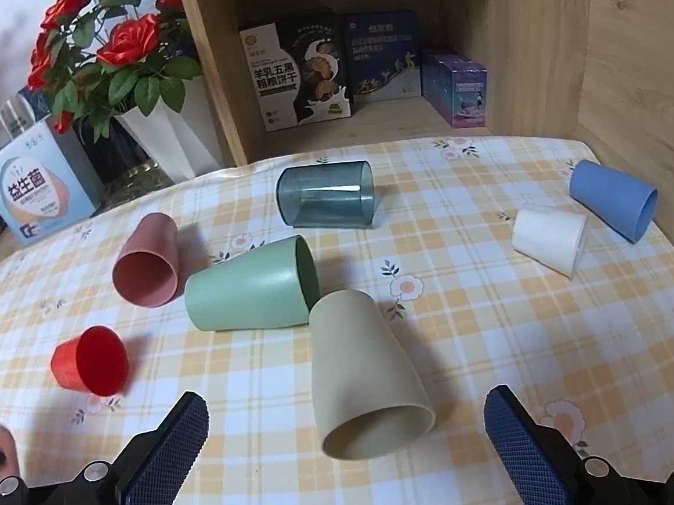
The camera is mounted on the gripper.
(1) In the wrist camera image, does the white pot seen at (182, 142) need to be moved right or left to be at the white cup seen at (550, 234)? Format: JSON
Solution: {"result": "right"}
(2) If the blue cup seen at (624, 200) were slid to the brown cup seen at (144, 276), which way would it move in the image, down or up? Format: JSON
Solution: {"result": "down"}
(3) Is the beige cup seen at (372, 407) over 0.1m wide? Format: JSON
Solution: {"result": false}
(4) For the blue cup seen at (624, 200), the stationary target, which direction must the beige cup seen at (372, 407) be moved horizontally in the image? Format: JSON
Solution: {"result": "right"}
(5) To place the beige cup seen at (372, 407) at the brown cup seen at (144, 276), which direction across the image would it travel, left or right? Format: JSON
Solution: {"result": "left"}
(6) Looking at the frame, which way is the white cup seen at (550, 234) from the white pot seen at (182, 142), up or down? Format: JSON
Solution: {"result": "down"}
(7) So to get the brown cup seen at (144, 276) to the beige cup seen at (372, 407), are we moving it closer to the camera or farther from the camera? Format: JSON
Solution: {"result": "closer"}
